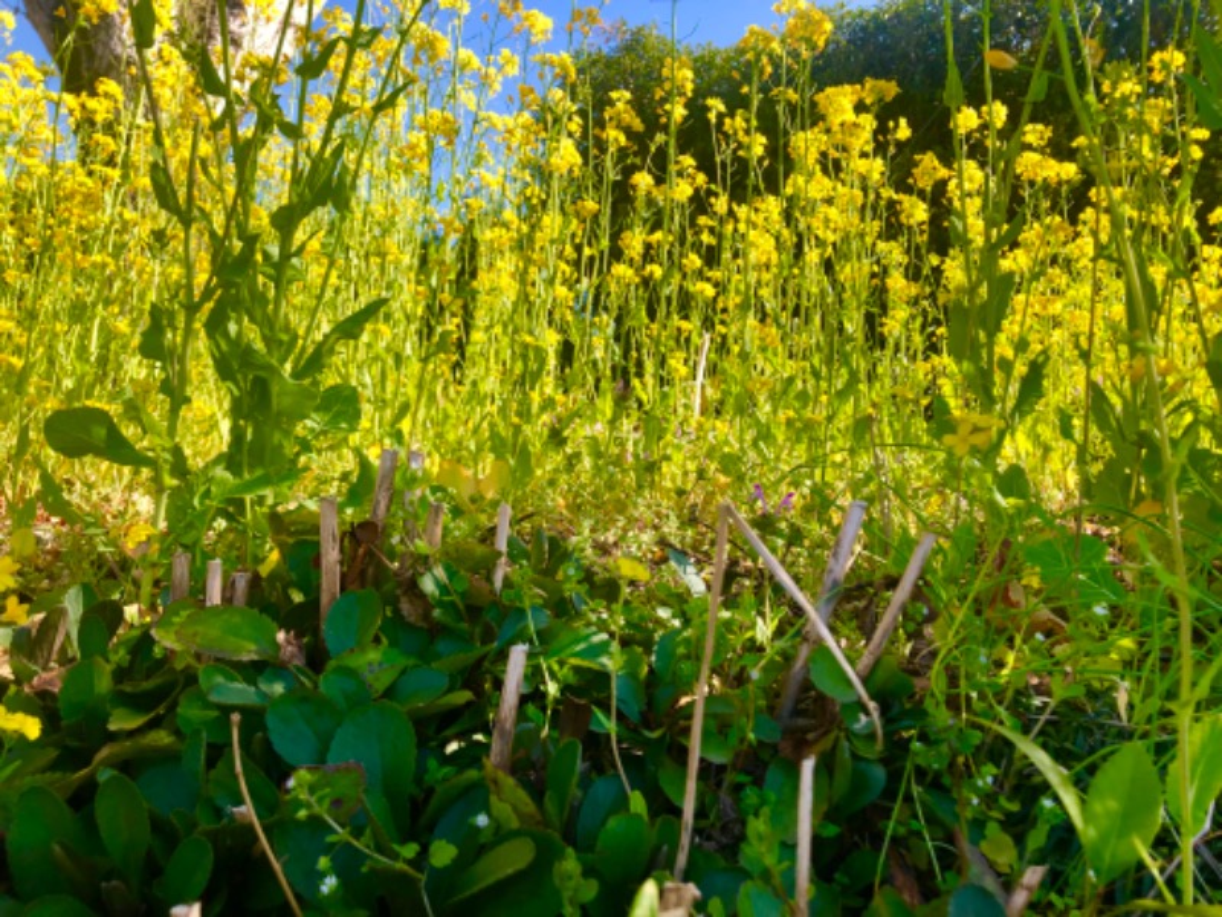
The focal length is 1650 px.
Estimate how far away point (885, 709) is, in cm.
107.1
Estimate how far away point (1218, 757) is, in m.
0.82
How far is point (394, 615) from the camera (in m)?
1.18
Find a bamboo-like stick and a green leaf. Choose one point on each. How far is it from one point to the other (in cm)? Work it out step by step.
Bamboo-like stick: at (700, 696), depth ~ 87.5 cm
Green leaf: at (1121, 812), depth ~ 82.0 cm
Offset in the image plane ~ 21.3 cm
Depth offset = 87.5 - 82.0 = 5.5 cm
Total distance = sqrt(offset in the image plane**2 + depth offset**2) = sqrt(21.3**2 + 5.5**2) = 22.0 cm
